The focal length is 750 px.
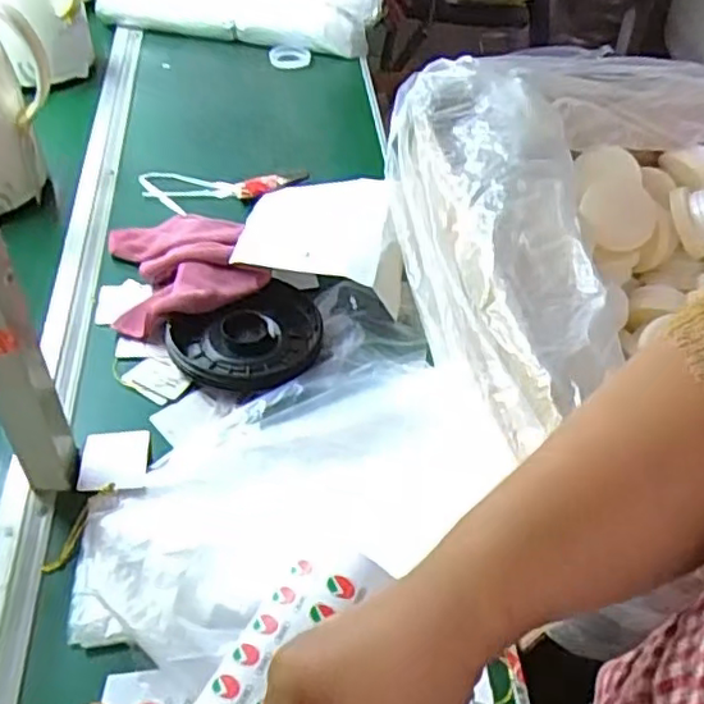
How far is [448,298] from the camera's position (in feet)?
2.06

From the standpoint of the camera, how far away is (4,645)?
1.670 feet

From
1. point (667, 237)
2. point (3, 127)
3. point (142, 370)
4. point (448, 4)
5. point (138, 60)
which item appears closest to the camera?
point (142, 370)

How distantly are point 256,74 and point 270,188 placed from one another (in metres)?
0.30

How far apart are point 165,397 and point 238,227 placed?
205 millimetres

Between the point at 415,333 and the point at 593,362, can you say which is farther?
the point at 415,333

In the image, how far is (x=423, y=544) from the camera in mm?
536

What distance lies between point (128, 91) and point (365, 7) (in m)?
0.39

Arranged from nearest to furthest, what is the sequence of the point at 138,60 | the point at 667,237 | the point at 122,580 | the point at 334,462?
the point at 122,580 → the point at 334,462 → the point at 667,237 → the point at 138,60

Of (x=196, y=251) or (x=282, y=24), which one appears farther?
(x=282, y=24)

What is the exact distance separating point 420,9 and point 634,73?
4.449 feet

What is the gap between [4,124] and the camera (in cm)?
79.2

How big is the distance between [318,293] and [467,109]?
0.816 ft

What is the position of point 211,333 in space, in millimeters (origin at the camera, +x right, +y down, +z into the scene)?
(-131, -17, 701)

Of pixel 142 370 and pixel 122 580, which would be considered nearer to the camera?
pixel 122 580

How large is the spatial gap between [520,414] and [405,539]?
0.402ft

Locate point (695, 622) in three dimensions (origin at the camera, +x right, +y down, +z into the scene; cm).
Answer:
(12.9, 10.1, 28.1)

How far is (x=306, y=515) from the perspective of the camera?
571 millimetres

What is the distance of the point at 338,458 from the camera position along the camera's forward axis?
2.015 feet

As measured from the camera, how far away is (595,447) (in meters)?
0.30

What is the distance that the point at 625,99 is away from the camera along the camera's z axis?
861mm

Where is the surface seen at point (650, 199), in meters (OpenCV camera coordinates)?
(0.364, -0.186, 0.914)

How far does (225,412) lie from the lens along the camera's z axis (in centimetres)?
65.4
